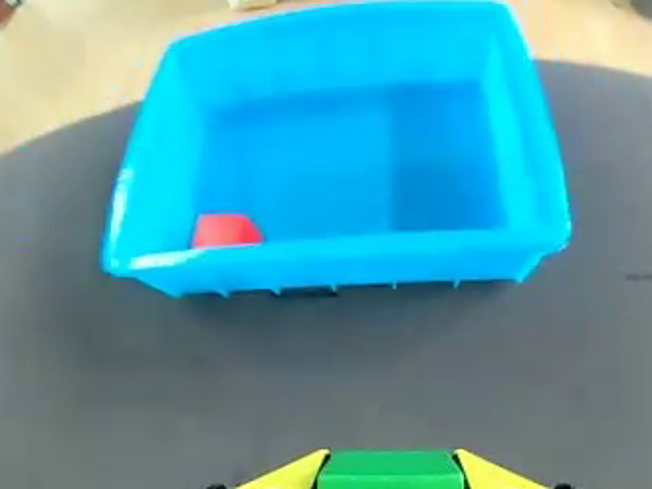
<question>Could you estimate how far the surface at (599, 286) is from the camera? In centimetres, please.</question>
<answer>20.8 centimetres</answer>
<question>Please estimate how far the surface at (480, 270) lies from the red cube at pixel (226, 232). In centimetres, please.</question>
<answer>14.0 centimetres</answer>
<question>What's the camera's distance to the surface at (272, 313)? In centimetres, please.</question>
<answer>24.6 centimetres</answer>
<question>Report the depth value at the red cube at pixel (226, 232). In centimetres, please.</question>
<answer>23.5 centimetres</answer>
